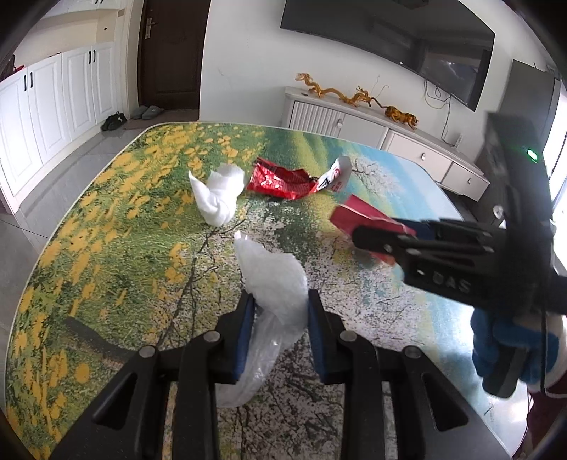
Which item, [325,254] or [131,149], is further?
[131,149]

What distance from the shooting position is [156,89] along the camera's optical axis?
1571 mm

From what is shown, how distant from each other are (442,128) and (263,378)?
199.9cm

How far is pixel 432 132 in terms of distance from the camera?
1288 millimetres

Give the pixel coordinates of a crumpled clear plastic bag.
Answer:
[273,280]

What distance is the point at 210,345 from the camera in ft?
0.23

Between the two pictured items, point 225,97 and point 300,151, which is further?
point 225,97

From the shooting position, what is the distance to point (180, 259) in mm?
156

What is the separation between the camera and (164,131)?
12.42 inches

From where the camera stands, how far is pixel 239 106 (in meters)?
1.28

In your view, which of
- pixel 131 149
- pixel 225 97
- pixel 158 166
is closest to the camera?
pixel 158 166

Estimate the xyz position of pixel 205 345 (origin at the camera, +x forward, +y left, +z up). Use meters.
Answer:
(0.069, 0.027, -0.039)

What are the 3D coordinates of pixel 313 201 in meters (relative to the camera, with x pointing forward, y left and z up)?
(0.232, -0.035, 0.041)

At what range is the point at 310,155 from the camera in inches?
12.20

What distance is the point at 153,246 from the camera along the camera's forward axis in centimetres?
15.7

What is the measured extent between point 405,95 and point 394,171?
136.6cm

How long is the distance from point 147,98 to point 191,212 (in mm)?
2457

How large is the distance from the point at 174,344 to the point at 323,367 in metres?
0.10
